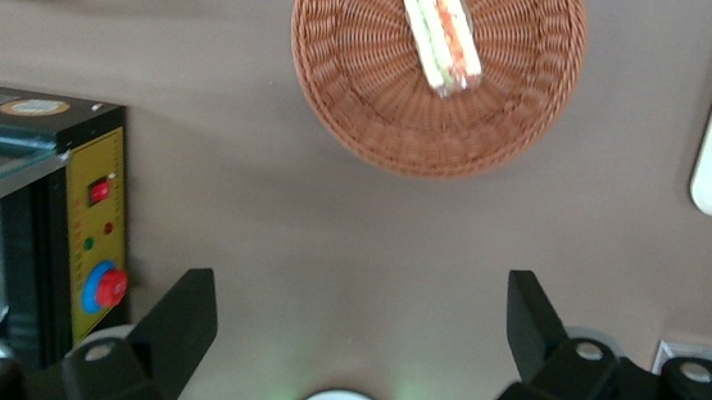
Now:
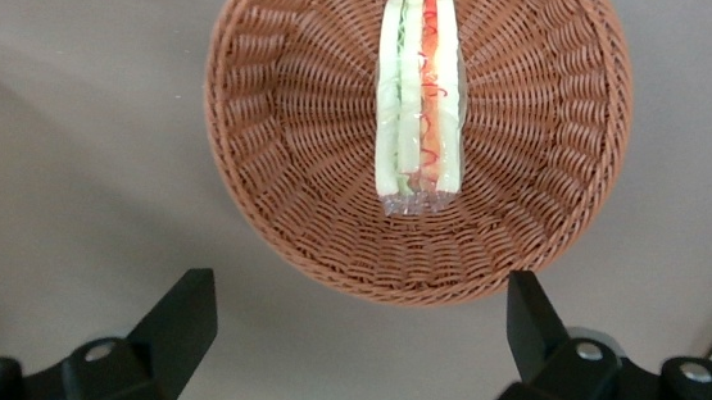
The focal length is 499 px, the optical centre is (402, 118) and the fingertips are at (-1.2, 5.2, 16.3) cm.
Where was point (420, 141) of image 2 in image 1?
[448, 48]
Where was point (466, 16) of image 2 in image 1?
out of view
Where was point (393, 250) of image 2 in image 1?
[449, 145]
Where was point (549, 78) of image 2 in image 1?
out of view
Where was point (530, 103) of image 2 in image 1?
[515, 12]
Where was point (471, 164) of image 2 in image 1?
[487, 67]
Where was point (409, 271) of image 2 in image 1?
[465, 153]
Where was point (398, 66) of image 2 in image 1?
[420, 8]
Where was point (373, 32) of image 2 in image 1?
out of view
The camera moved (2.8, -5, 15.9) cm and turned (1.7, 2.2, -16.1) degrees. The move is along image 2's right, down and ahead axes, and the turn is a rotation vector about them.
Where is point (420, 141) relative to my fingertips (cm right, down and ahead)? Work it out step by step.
In image 1: (448, 48)
Lens distortion: small
Corrected for the turn = (448, 48) rotated by (-1.7, -2.2, 16.1) degrees = (444, 76)
Shift in y = 76 - 141 = -65 px
Pixels from centre = 76 - 118 = -42 px
Depth = (focal length × move down - pixels from centre × move ahead) / shift = (499 × (-5) - (-42) × 15.9) / (-65) = (-2495 - (-667.8)) / (-65) = -1827.2 / (-65) = 28.1 cm
Right of the camera = (x - centre x) × depth / focal length = (420 - 402) × 28.1 / 499 = 1.0 cm
Down from the camera = (y - centre y) × depth / focal length = (141 - 118) × 28.1 / 499 = 1.3 cm
From the fingertips = (right, down, depth) - fingertips = (1.0, 1.3, 28.1) - (-1.2, 5.2, 16.3) = (2.2, -3.9, 11.8) cm
Between the fingers? no
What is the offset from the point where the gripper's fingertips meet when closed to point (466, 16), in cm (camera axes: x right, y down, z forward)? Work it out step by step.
In image 1: out of view, so can't triangulate
Depth by eye ≈ 36.1 cm
Right of the camera = (x - centre x) × depth / focal length = (466 - 402) × 36.1 / 499 = 4.6 cm
Down from the camera = (y - centre y) × depth / focal length = (16 - 118) × 36.1 / 499 = -7.4 cm
From the fingertips = (right, down, depth) - fingertips = (4.6, -7.4, 36.1) - (-1.2, 5.2, 16.3) = (5.8, -12.6, 19.8) cm
Between the fingers? no
